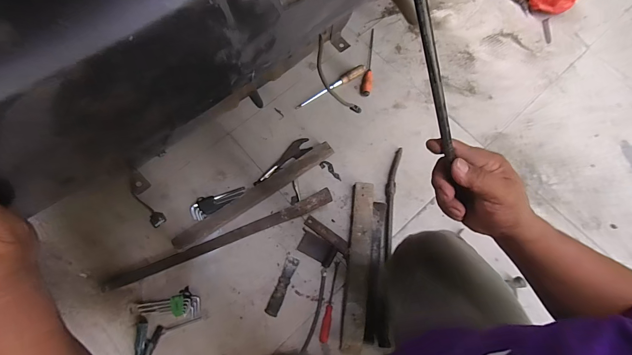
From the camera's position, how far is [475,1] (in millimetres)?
1152

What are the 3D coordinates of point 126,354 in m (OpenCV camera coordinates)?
(-0.491, 0.460, 0.779)

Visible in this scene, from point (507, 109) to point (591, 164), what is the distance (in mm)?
302

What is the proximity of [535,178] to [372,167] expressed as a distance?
51.0cm

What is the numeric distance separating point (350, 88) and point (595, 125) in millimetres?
816

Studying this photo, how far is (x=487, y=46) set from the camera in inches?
42.58

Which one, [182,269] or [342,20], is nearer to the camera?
[342,20]

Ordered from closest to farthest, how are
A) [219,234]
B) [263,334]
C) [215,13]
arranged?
[215,13], [263,334], [219,234]

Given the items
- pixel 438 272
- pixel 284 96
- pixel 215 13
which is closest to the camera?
pixel 215 13

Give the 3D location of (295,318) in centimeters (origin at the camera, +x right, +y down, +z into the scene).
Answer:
(-5.7, 38.2, 81.7)

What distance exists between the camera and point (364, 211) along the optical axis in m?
0.88

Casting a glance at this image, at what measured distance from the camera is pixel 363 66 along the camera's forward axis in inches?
40.80

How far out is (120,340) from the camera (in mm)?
789

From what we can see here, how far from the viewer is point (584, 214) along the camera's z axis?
0.90 metres

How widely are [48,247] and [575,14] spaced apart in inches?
74.75

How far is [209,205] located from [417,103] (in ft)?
2.45

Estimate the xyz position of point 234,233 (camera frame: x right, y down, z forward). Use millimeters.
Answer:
(-241, 164, 885)

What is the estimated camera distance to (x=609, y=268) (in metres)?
0.32

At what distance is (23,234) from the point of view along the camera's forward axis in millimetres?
264

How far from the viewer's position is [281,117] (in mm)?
1006

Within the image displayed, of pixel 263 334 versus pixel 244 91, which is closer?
pixel 244 91

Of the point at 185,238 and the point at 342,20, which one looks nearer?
the point at 342,20

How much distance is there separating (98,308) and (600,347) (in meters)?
1.01
